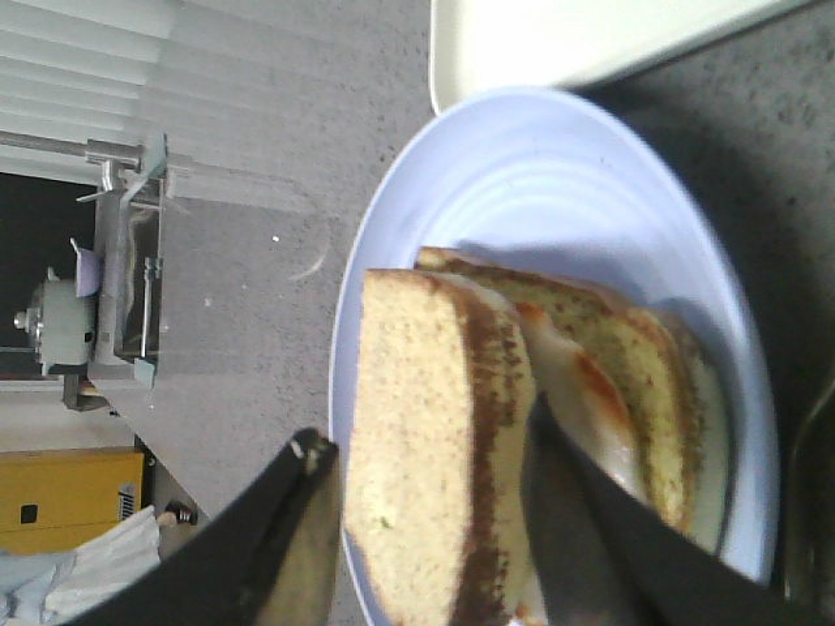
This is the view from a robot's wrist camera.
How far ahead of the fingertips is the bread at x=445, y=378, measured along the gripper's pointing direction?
Approximately 36 millimeters.
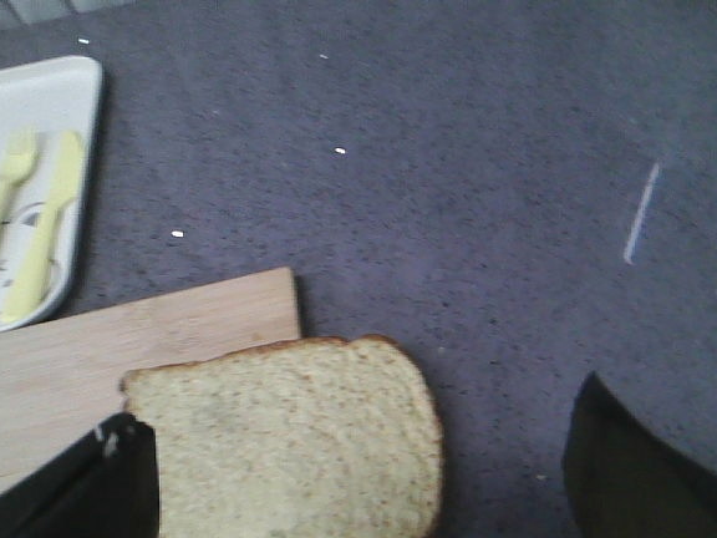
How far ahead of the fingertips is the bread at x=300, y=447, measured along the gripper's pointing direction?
Approximately 132 millimeters.
